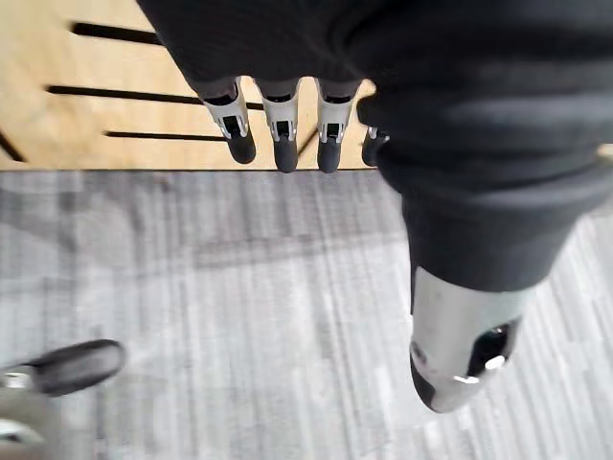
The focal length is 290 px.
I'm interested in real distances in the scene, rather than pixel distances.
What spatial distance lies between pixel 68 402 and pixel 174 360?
14.5cm

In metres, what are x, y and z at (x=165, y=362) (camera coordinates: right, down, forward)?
(-0.251, 0.209, 0.486)

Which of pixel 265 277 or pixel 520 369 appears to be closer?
pixel 265 277

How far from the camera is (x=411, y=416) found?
0.654 metres

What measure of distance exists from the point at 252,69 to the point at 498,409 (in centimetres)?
100.5

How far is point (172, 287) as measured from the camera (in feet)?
1.715

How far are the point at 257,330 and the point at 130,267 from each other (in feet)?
0.823

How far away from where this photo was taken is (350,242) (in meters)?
0.708

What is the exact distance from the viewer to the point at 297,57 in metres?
0.076

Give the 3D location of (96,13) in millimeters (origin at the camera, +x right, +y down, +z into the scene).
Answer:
(-177, -182, 232)

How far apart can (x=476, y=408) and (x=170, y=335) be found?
0.761m

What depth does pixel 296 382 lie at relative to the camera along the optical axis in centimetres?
56.4

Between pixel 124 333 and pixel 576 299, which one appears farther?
pixel 576 299

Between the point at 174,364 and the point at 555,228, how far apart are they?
561 millimetres

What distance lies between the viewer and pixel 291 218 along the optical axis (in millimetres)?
658

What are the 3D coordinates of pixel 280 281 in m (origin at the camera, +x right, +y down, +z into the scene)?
(-0.071, 0.090, 0.605)

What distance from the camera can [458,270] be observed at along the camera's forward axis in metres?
0.071

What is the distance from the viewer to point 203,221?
22.59 inches

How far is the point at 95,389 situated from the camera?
0.437m

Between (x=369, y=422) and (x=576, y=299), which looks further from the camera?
(x=576, y=299)

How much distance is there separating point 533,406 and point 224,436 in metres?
0.879

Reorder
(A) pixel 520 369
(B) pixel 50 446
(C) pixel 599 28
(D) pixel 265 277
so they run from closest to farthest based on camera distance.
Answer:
(C) pixel 599 28 → (B) pixel 50 446 → (D) pixel 265 277 → (A) pixel 520 369

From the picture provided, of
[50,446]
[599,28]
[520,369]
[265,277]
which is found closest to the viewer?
[599,28]
